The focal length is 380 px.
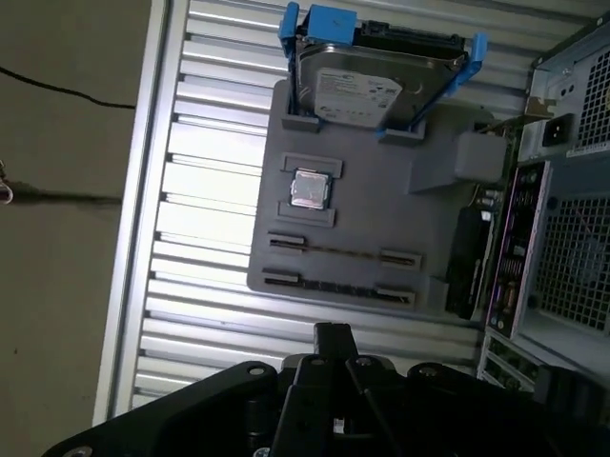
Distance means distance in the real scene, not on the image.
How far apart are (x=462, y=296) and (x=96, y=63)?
126.2 cm

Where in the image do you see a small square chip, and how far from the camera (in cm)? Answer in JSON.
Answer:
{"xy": [309, 189], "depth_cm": 35.2}

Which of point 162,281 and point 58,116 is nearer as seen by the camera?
point 162,281

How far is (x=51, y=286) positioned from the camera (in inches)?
45.54

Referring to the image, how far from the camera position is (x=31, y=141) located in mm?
1141

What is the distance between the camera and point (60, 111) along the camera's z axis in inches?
44.85

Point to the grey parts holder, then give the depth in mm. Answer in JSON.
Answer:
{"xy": [430, 219], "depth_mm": 365}

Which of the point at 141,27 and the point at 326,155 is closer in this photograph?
the point at 326,155

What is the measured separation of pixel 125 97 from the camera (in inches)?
44.73

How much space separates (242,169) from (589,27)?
311 millimetres

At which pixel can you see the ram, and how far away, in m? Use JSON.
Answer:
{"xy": [342, 253], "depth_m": 0.364}

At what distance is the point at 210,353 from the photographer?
37.8 cm

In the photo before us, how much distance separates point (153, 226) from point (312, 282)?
16.5cm

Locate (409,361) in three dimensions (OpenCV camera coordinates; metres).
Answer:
(0.105, 0.130, 0.379)

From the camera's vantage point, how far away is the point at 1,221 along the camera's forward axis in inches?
45.13

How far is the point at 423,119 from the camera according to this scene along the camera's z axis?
324 mm

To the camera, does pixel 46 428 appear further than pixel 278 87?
Yes

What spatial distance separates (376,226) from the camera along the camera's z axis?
0.364 meters

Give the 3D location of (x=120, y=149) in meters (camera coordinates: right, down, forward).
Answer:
(-0.566, -0.254, 1.143)

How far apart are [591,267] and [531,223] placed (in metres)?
0.078
